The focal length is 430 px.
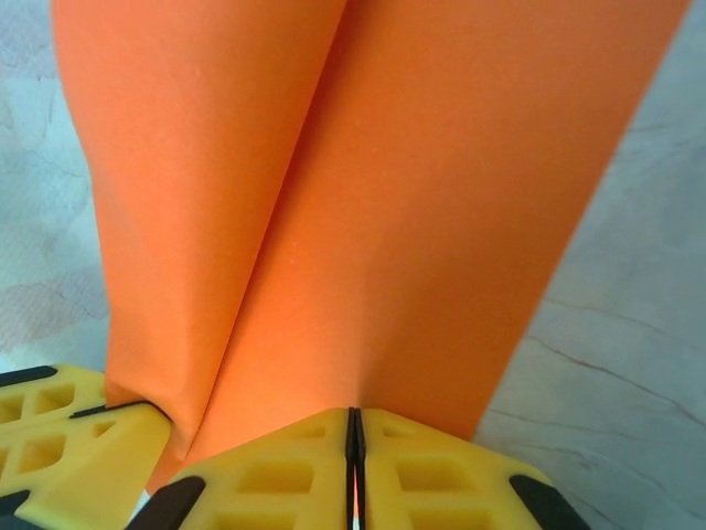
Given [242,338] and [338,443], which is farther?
[242,338]

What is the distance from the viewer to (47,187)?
15.7cm

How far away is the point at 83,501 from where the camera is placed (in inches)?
4.43

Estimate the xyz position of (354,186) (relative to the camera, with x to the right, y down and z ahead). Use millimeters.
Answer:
(1, -14, 77)

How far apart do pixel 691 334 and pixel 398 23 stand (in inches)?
2.29

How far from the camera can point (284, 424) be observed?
112mm

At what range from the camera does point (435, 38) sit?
62 mm

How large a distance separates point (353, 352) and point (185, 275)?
1.46 inches

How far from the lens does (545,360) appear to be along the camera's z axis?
0.067 metres

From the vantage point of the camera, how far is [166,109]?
6.6 cm

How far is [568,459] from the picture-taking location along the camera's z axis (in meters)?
0.070

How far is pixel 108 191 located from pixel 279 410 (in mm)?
65

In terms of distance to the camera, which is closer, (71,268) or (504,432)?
(504,432)

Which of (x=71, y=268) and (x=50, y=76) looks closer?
(x=50, y=76)

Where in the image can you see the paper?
[364,199]

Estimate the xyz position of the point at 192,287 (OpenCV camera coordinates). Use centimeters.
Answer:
(-3.1, 0.4, 8.7)

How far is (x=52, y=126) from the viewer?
0.140 metres

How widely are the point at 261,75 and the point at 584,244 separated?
0.167ft
